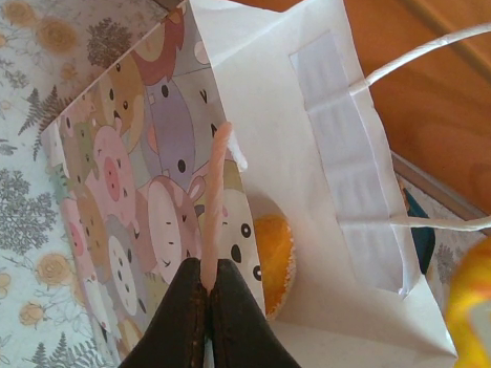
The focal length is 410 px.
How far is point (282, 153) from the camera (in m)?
0.272
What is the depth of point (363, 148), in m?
0.221
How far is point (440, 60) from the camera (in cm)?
49.3
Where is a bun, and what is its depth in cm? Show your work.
Position in the image: (274, 249)
Opposite edges: (271, 214), (283, 301)
Size in pixels = sqrt((283 - 271)^2 + (301 - 214)^2) = 88 px
Real size: about 6.2 cm
Depth = focal length * real size / size in pixels = 410 * 6.2 / 88 = 28.9 cm
